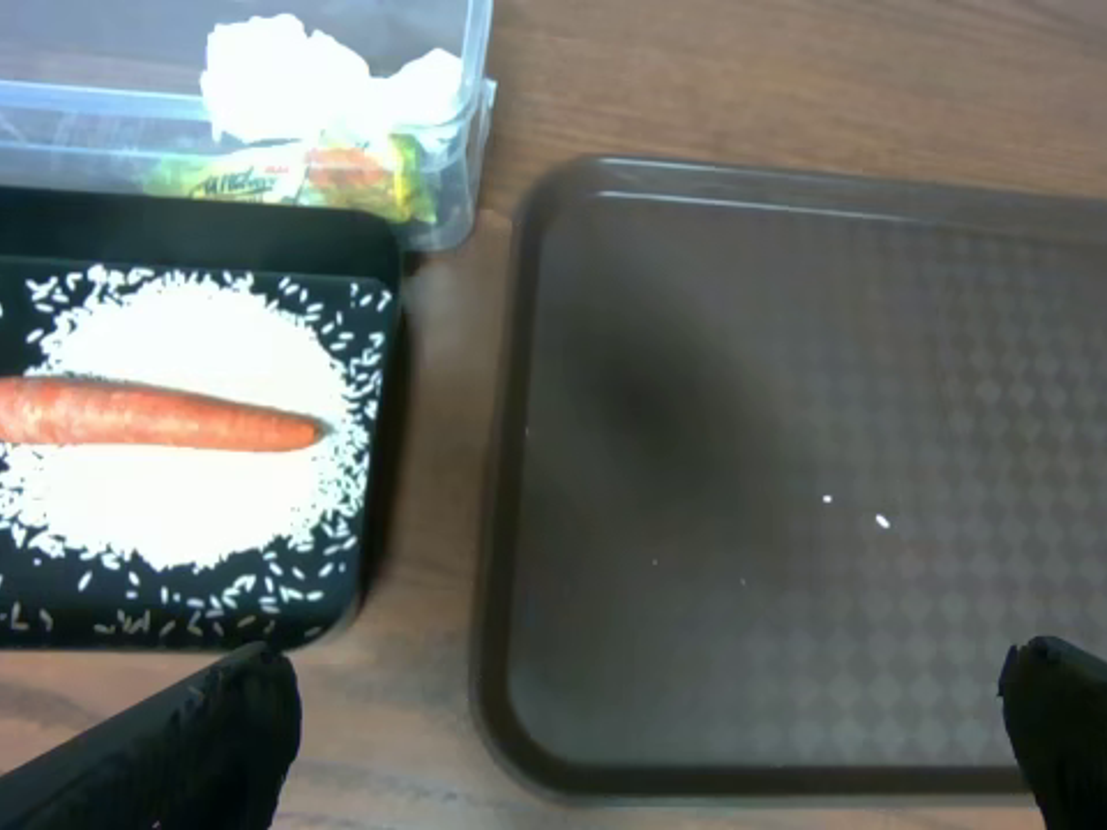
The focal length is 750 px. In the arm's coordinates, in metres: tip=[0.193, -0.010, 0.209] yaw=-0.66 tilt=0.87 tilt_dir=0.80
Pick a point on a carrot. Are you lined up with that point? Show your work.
Carrot: pixel (28, 411)
Going straight down, the gripper lands at: (571, 721)
Gap right in the image ≈ -0.220 m
Gap up in the image ≈ 0.111 m
Image right, in the arm's axes = (cos(yaw), sin(yaw)) = (cos(-0.66), sin(-0.66)) = (0.790, -0.613)
Image up, in the arm's axes = (-sin(yaw), cos(yaw)) = (0.613, 0.790)
Move = gap right × image right + gap up × image up = -0.220 × (0.790, -0.613) + 0.111 × (0.613, 0.790) = (-0.106, 0.223) m
New position = tip + move = (0.193, -0.010) + (-0.106, 0.223) = (0.087, 0.213) m
Length of the move = √((-0.106)² + 0.223²) = 0.247 m
Lined up (within 0.02 m)? 0.247 ≥ 0.02, so no
